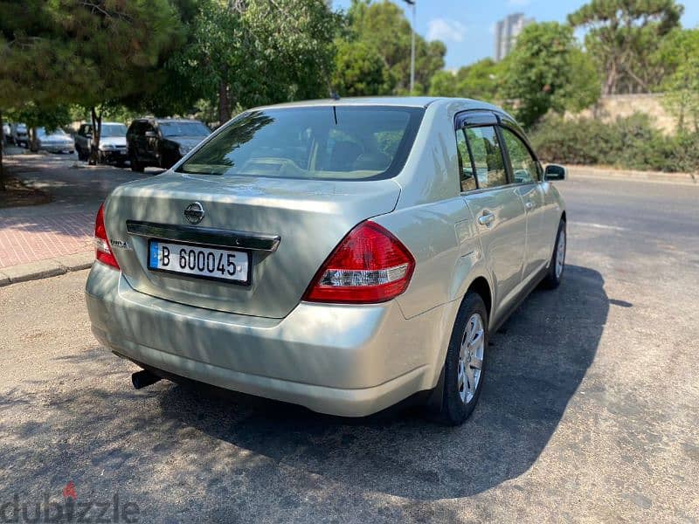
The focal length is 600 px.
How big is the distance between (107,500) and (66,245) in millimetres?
5229

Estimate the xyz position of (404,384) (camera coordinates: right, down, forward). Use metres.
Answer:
(0.24, 0.53, 2.63)

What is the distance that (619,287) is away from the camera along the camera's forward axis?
6188mm

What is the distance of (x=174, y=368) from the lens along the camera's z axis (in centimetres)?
275

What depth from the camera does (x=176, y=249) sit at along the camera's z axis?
2754 millimetres

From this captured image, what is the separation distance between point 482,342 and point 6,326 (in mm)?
3608

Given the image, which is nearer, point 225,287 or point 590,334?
point 225,287

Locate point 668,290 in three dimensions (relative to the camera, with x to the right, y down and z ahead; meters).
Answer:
(3.23, 0.29, 6.12)

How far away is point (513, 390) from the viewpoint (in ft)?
12.1

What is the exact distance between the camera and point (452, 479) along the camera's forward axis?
2736 mm

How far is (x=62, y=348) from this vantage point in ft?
13.8

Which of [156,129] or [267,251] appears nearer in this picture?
[267,251]

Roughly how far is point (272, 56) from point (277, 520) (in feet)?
36.7

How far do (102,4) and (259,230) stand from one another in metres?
7.43

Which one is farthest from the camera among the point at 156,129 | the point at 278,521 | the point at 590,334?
the point at 156,129

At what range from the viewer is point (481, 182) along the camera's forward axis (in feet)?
11.8

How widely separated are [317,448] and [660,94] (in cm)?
2976

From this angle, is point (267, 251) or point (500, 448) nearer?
point (267, 251)

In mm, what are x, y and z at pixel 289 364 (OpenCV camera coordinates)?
(-243, 417, 2457)

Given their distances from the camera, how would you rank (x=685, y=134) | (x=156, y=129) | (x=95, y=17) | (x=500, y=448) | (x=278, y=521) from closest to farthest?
(x=278, y=521)
(x=500, y=448)
(x=95, y=17)
(x=156, y=129)
(x=685, y=134)

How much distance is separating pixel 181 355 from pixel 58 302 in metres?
3.10

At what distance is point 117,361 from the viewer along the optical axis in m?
3.98

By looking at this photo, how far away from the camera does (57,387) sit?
3586 millimetres
